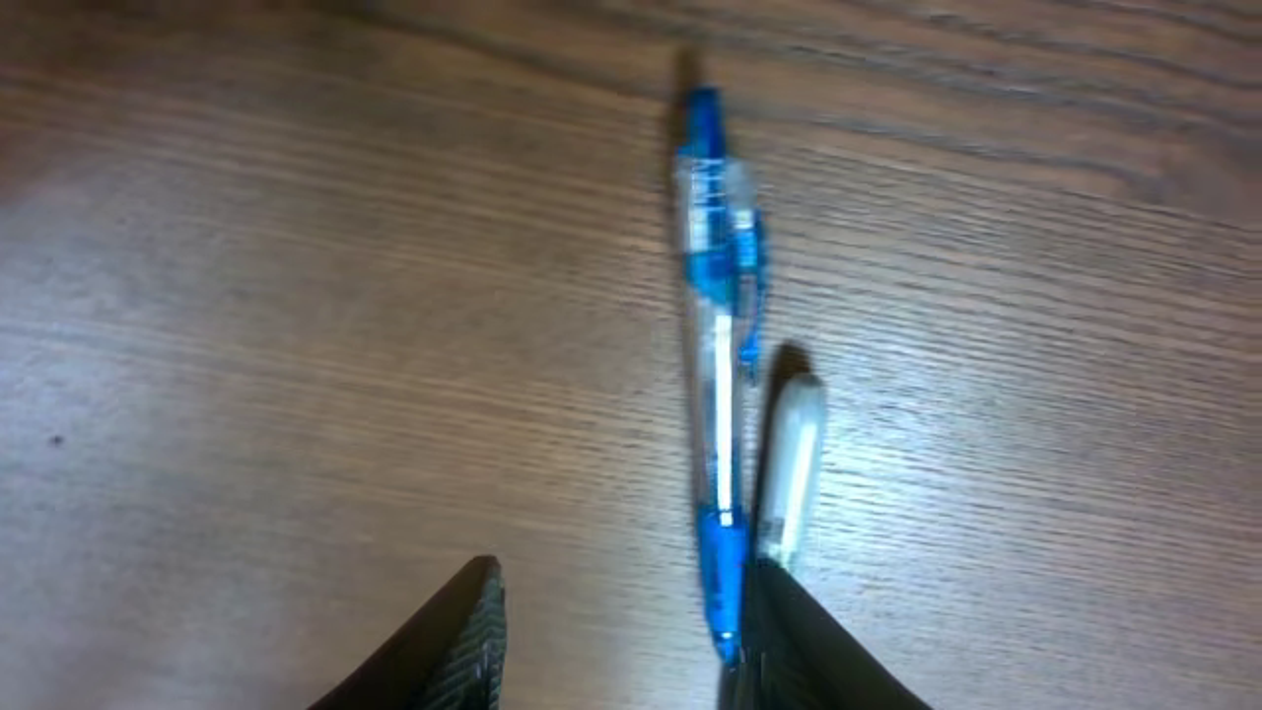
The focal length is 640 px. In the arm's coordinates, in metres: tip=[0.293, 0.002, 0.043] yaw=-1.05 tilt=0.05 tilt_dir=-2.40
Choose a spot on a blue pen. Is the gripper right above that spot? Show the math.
Blue pen: at (714, 395)
Where the gripper would land: (623, 398)
Offset right in the image ≈ 0.020 m
Offset up in the image ≈ 0.002 m
Image right, in the arm's axes = (cos(yaw), sin(yaw)) = (cos(-1.05), sin(-1.05)) = (0.498, -0.867)
Image up, in the arm's axes = (-sin(yaw), cos(yaw)) = (0.867, 0.498)
Move = offset right × image right + offset up × image up = 0.020 × (0.498, -0.867) + 0.002 × (0.867, 0.498) = (0.012, -0.016) m
Goal = tip + move = (0.293, 0.002) + (0.012, -0.016) = (0.305, -0.014) m
Length of the move = √(0.012² + (-0.016)²) = 0.02000 m
Lined up (within 0.02 m)? 0.02000 ≥ 0.02, so no
